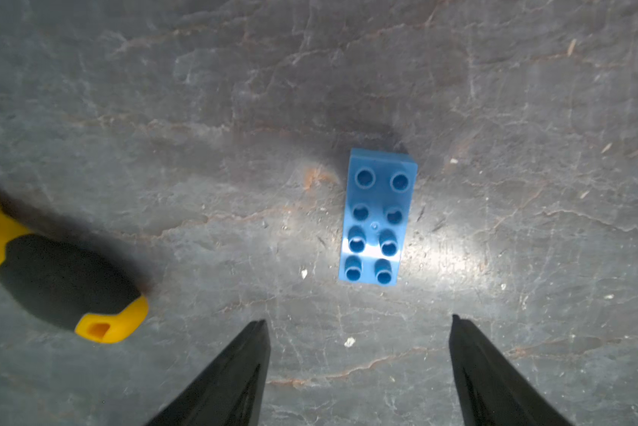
The orange-and-black screwdriver sits on which side of the fingers, left or right?
left
What's the lateral misalignment of the long blue studded brick relative to the jaws, in centimetres?
right: 1.2
Give the along-axis distance from the fingertip plane to the orange-and-black screwdriver. I need it in centimetres. Just the number.
3.9
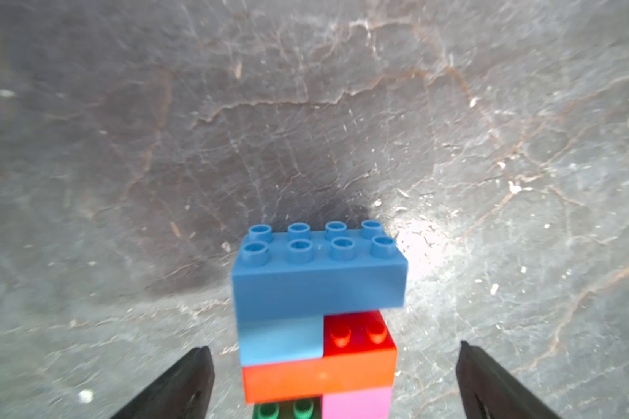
The pink brick at column 363, row 405 sits on which side of the fingers, left or right?
right
What's the lateral misalignment of the long blue brick at column 340, row 276 relative to the jaws, in centimetres?
right: 0.3
Give the along-axis distance from the fingertip plane to the long blue brick at column 340, row 276. I need it in centimetres. Just the number.
0.9
